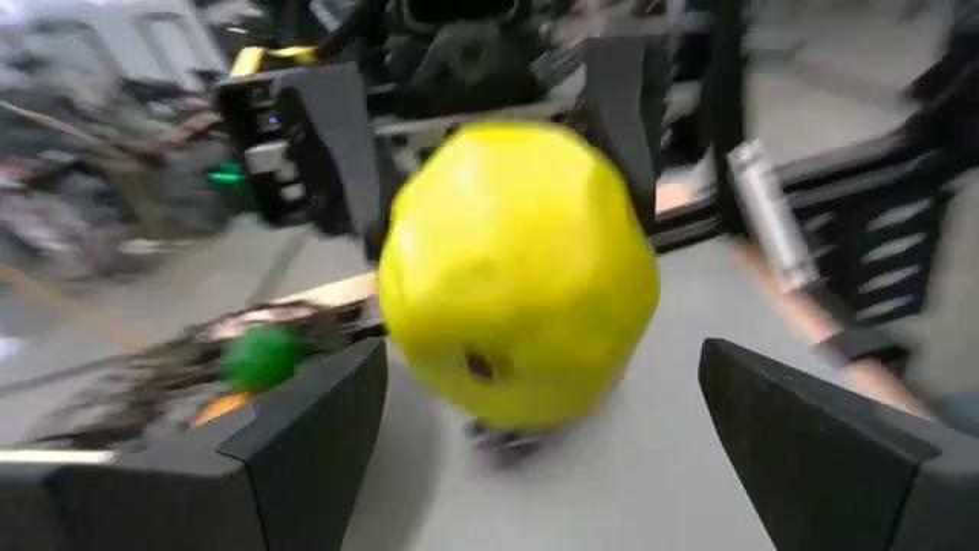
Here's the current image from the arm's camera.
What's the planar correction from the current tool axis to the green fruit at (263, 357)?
left 8.6 inches / down 6.4 inches
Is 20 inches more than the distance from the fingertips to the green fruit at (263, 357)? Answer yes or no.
yes
